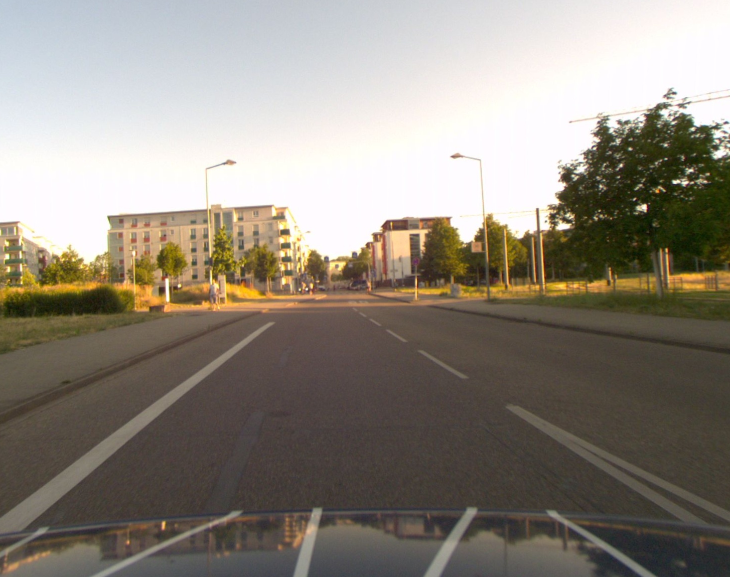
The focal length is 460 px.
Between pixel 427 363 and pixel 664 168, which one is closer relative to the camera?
pixel 427 363

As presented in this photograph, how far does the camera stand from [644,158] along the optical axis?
18.1 metres

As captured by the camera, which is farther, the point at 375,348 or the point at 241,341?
the point at 241,341

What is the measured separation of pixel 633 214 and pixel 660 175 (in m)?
1.59

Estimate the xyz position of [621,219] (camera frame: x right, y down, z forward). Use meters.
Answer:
(9.54, -2.65, 18.42)

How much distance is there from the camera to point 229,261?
32.6m

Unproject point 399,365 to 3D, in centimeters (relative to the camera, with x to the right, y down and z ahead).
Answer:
(61, 151, 916)

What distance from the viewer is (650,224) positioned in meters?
18.5

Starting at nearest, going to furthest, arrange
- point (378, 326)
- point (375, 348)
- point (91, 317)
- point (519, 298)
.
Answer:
point (375, 348) < point (378, 326) < point (91, 317) < point (519, 298)

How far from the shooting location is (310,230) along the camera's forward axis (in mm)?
62353

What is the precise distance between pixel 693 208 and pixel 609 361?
9.63m

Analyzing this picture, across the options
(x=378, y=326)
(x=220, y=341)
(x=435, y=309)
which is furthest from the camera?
(x=435, y=309)

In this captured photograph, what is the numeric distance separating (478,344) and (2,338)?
1363 cm

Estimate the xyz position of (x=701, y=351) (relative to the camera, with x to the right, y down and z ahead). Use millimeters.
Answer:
(6642, 1261, 9984)

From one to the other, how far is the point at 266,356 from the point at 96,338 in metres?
6.22

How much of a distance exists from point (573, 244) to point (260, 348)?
15.0 meters

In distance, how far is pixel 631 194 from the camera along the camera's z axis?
66.8 ft

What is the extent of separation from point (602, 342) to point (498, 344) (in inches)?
104

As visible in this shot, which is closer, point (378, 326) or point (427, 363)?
point (427, 363)

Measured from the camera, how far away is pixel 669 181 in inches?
671

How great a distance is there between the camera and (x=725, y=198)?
1748 centimetres

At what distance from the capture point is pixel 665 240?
1657 centimetres

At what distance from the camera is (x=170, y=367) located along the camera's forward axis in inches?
354
